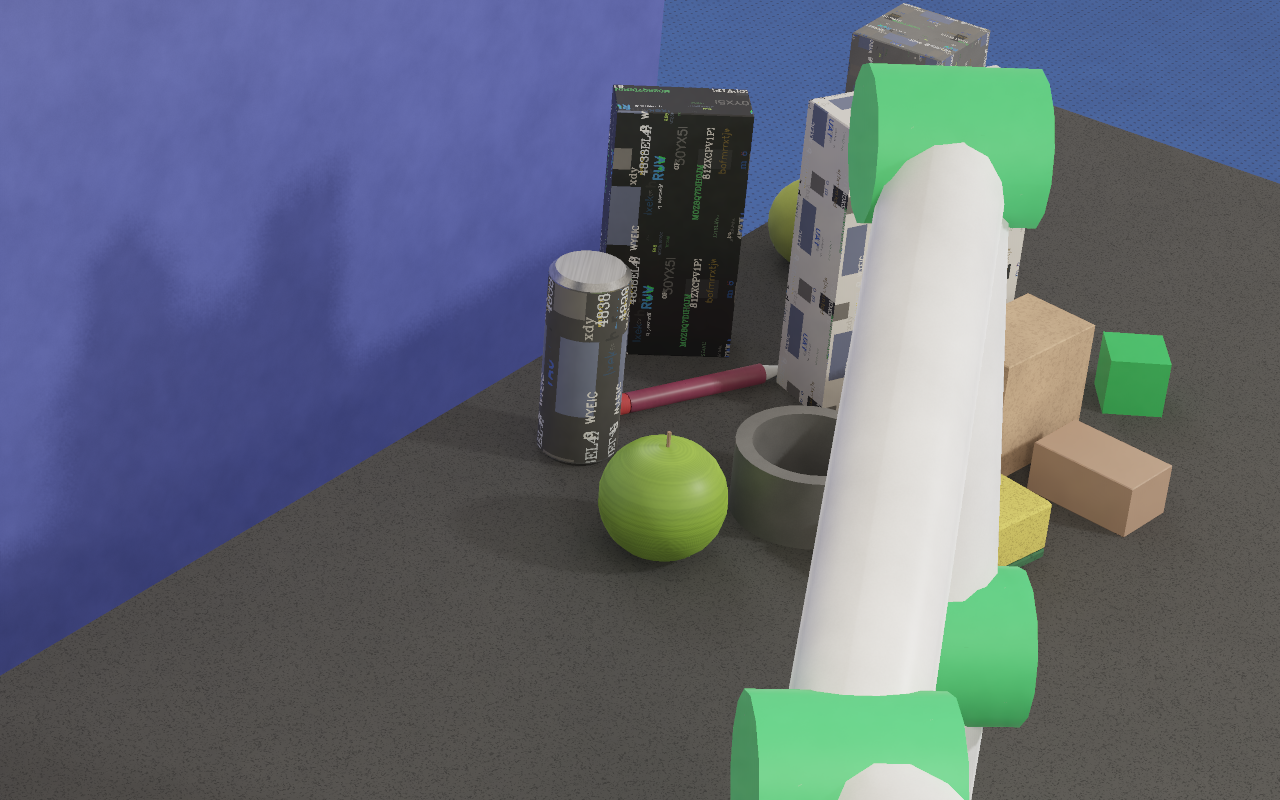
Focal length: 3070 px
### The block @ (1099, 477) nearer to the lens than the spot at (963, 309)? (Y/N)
N

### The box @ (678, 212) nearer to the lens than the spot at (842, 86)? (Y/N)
Y

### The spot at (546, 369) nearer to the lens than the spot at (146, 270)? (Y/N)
Y

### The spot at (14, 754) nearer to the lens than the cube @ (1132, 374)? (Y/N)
Y

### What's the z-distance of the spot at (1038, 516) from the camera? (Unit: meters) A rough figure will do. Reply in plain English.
1.9m, roughly.

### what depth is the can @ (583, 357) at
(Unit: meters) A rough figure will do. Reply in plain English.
Roughly 1.9m from the viewpoint.

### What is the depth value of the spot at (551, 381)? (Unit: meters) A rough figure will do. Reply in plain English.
The depth is 2.0m.

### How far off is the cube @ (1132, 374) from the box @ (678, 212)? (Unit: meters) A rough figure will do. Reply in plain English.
It comes to 0.3m.

